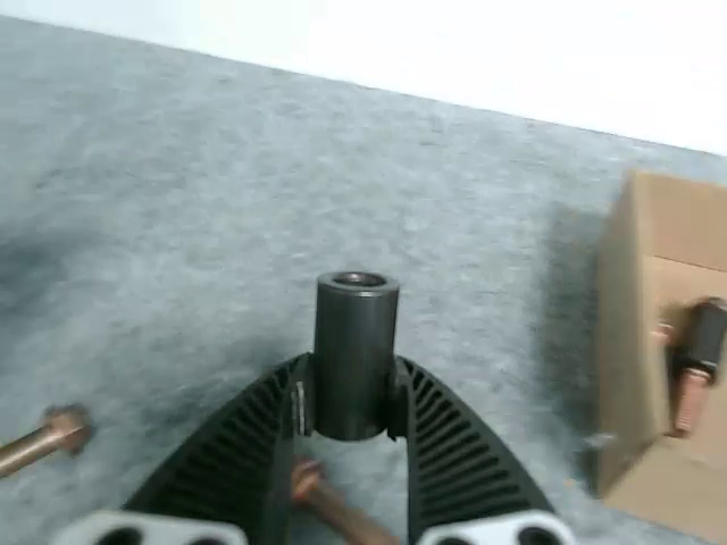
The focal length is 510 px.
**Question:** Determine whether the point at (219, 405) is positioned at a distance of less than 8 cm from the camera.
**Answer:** Nope.

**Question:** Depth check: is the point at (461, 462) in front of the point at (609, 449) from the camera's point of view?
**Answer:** Yep.

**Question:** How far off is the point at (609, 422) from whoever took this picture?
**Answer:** 18.3 cm.

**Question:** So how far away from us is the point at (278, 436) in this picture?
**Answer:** 9.2 cm.

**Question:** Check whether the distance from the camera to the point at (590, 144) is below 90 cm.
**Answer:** Yep.

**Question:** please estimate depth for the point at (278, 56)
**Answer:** 41.9 cm.

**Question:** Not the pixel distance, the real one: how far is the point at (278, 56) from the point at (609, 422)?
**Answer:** 36.8 cm.

